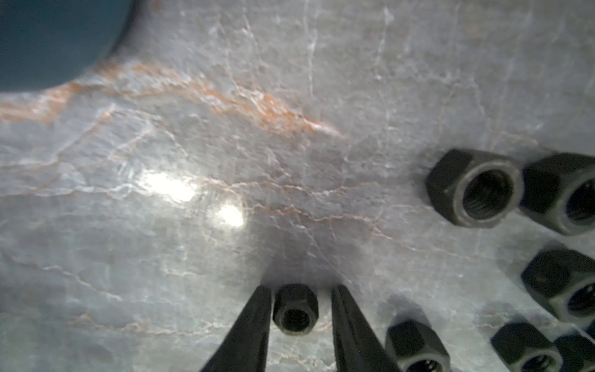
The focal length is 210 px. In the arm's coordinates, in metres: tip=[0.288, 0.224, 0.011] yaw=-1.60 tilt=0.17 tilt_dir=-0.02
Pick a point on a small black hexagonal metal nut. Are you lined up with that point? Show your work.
Small black hexagonal metal nut: at (296, 301)
Going straight down, the gripper lands at: (299, 300)
Gap right in the picture ~ -0.001 m
Gap up in the picture ~ 0.006 m
Picture right, in the arm's axes = (cos(yaw), sin(yaw)) = (cos(-1.60), sin(-1.60)) = (-0.029, -1.000)
Picture up, in the arm's axes = (-sin(yaw), cos(yaw)) = (1.000, -0.029)
Move = gap right * picture right + gap up * picture up = -0.001 * (-0.029, -1.000) + 0.006 * (1.000, -0.029) = (0.006, 0.001) m
Goal = tip + move = (0.288, 0.224) + (0.006, 0.001) = (0.294, 0.225) m
Length of the move = sqrt(0.006**2 + 0.001**2) = 0.006 m
Lined up (within 0.02 m)? 0.006 < 0.02, so yes
